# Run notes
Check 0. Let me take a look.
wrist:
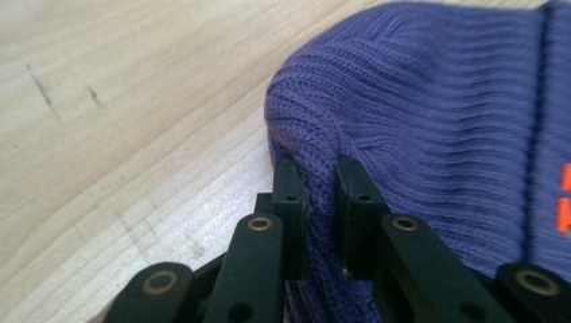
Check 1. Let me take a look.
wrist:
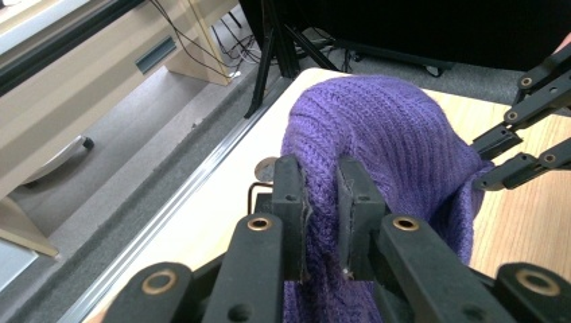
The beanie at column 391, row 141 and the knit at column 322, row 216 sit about 6.5 centimetres from each other.
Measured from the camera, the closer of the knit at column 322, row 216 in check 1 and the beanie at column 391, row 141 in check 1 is the knit.
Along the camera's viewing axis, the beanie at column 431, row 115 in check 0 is 16.4 centimetres out.
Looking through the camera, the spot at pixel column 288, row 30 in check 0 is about 17.2 centimetres away.
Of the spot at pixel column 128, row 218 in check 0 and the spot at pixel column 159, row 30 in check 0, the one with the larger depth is the spot at pixel column 159, row 30 in check 0.
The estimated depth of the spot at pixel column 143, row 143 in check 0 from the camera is 15.3 centimetres.
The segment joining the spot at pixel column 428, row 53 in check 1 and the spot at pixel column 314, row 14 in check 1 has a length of 60.5 centimetres.
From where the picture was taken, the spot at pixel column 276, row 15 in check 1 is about 126.2 centimetres away.
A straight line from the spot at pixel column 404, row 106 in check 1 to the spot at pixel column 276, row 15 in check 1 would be 127.9 centimetres long.
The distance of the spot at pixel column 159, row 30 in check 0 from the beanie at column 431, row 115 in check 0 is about 16.4 centimetres.
